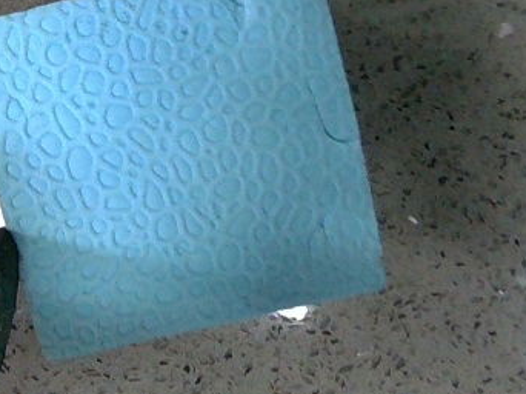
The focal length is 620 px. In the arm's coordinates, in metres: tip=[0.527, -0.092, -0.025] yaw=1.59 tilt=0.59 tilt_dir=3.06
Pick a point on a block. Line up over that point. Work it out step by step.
Block: pixel (168, 125)
Spot straight below the gripper: (274, 254)
Offset right in the picture: about -0.018 m
Offset up in the picture: about 0.020 m
Picture right, in the arm's axes = (cos(yaw), sin(yaw)) = (cos(1.59), sin(1.59)) = (-0.019, 1.000)
Picture up, in the arm's axes = (-sin(yaw), cos(yaw)) = (-1.000, -0.019)
Move = offset right * picture right + offset up * picture up = -0.018 * (-0.019, 1.000) + 0.020 * (-1.000, -0.019) = (-0.020, -0.018) m
Target = tip + move = (0.527, -0.092) + (-0.020, -0.018) = (0.507, -0.110) m
Length of the move = sqrt((-0.020)^2 + (-0.018)^2) = 0.027 m
Lined up to begin with (within 0.02 m)? 0.027 >= 0.02, so no
